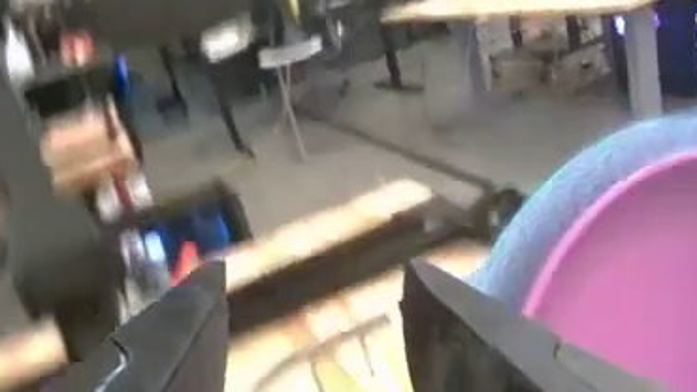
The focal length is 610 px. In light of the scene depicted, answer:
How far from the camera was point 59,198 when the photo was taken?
0.474 m

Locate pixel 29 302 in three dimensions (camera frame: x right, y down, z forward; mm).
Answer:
(-250, 84, 456)

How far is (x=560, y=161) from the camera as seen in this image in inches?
111.15

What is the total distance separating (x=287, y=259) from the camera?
2.185 ft

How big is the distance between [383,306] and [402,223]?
0.497ft

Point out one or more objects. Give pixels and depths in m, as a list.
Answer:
- purple plate (696, 293): 0.231 m

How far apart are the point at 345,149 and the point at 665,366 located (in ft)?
11.270

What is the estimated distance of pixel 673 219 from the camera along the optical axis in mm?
224

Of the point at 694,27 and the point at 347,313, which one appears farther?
the point at 694,27

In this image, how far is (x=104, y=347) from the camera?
0.071m

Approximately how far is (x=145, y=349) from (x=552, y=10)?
8.780ft

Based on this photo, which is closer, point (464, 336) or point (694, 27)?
point (464, 336)

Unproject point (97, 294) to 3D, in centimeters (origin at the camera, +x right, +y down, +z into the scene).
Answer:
(-20.9, 8.2, 49.1)

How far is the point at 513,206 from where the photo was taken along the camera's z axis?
63.9 centimetres

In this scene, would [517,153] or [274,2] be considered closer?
[517,153]

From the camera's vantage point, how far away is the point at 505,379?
0.073 m

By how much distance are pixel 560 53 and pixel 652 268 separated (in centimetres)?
382.2

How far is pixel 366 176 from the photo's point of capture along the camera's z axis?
318.7 centimetres
